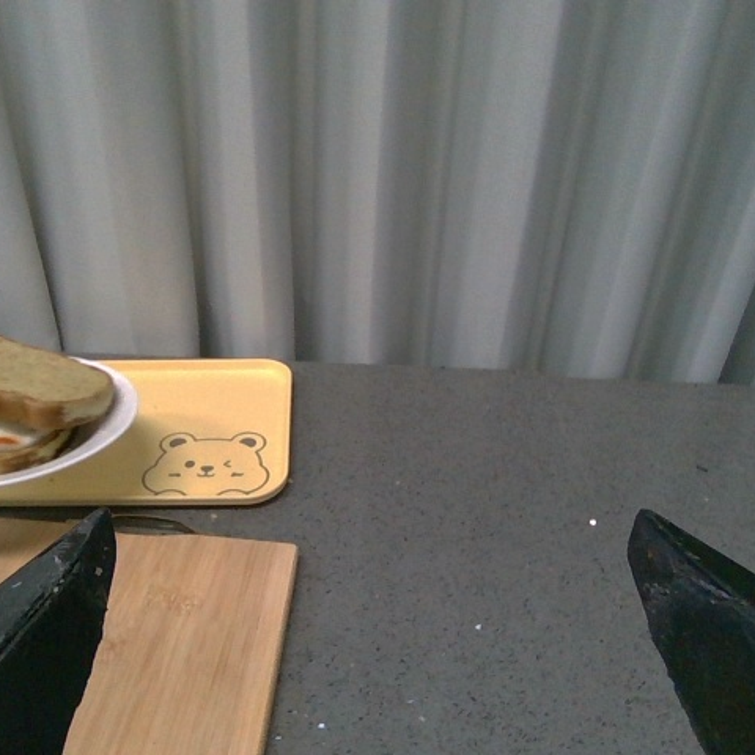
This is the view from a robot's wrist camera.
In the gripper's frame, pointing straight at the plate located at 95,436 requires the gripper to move down.
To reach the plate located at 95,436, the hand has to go left.
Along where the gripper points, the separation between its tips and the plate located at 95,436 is 11.4in.
